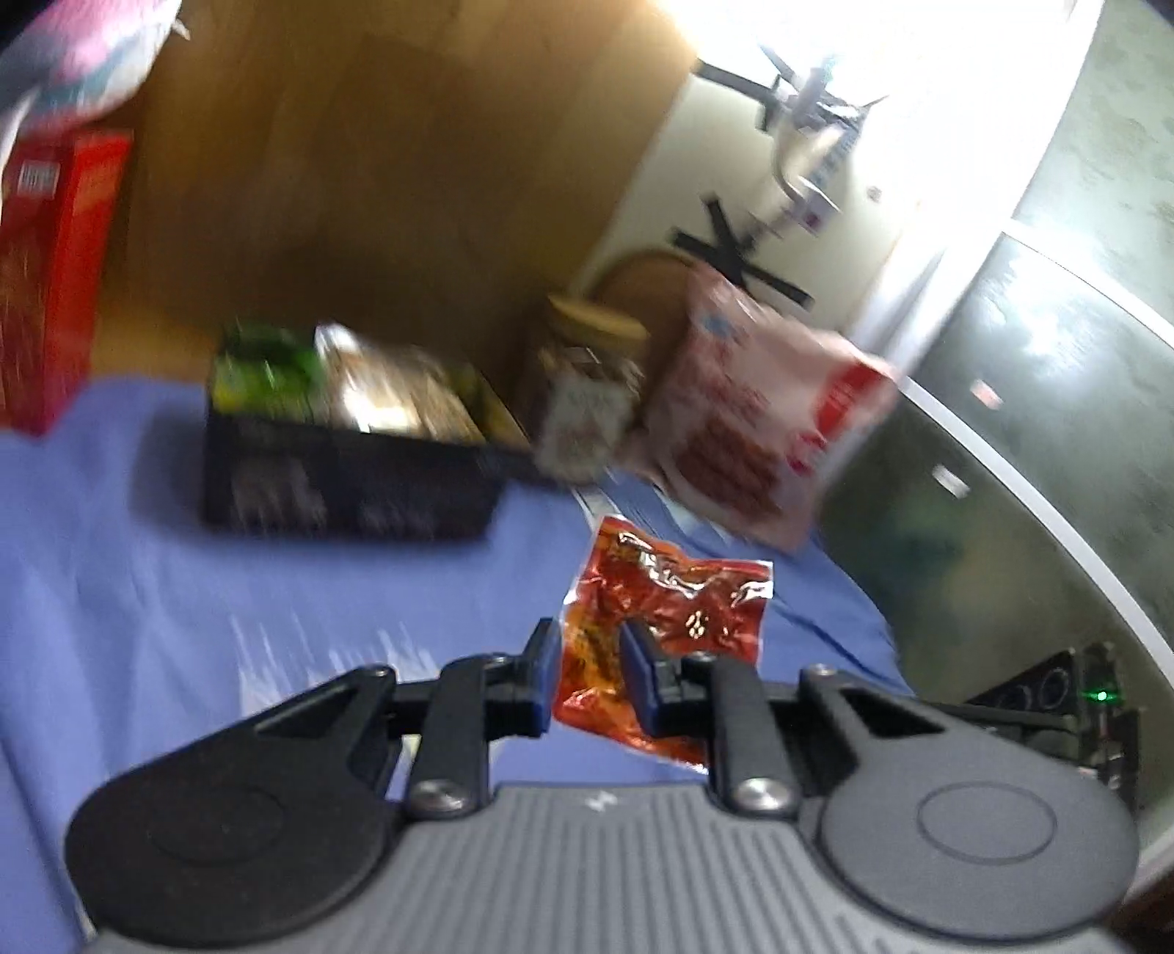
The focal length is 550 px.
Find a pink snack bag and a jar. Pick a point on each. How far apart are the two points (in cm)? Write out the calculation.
Pink snack bag: pixel (760, 392), depth ≈ 51.2 cm
Jar: pixel (580, 382), depth ≈ 44.4 cm
Gap across the image ≈ 17.2 cm
Depth gap = 51.2 − 44.4 = 6.8 cm
Straight-line distance = √(gap across the image² + depth gap²) = √(17.2² + 6.8²) = 18.5 cm
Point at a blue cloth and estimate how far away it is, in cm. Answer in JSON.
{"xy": [148, 627], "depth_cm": 19.3}
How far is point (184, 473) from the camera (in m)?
0.276
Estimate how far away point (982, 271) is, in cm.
53.1
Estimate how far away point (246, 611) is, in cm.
23.8
